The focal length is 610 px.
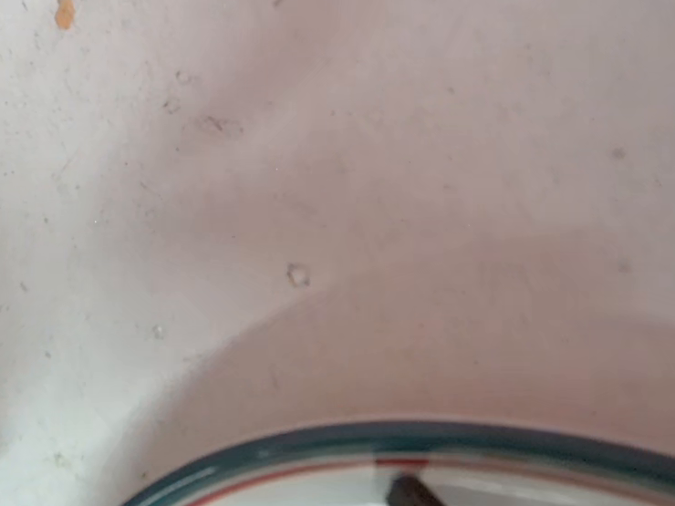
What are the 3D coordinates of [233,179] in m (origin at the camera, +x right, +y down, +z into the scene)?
(-0.021, -0.014, 0.123)

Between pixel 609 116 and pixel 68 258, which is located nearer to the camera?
pixel 609 116

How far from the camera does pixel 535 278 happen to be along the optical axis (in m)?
0.12

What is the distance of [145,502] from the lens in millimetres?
134

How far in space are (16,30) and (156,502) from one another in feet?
0.34

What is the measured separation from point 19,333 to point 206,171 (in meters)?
0.06

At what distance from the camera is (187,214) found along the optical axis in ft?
0.41

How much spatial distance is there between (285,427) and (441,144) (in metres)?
0.06

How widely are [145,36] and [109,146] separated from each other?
24 millimetres

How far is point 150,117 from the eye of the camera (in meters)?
0.12

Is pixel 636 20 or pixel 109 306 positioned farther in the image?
pixel 109 306

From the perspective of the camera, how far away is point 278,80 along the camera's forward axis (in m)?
0.12

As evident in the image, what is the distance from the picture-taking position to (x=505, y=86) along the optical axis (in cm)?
11.2

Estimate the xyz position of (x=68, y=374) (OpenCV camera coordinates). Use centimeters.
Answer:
(-6.2, 2.7, 13.6)

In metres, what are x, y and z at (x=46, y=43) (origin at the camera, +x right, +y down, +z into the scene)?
(-0.066, -0.045, 0.126)

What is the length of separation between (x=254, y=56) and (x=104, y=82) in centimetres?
3.5

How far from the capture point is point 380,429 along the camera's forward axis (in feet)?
0.40

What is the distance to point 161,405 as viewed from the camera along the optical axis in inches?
5.20

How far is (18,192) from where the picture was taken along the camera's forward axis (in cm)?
13.2

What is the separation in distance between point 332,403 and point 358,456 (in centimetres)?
1.2
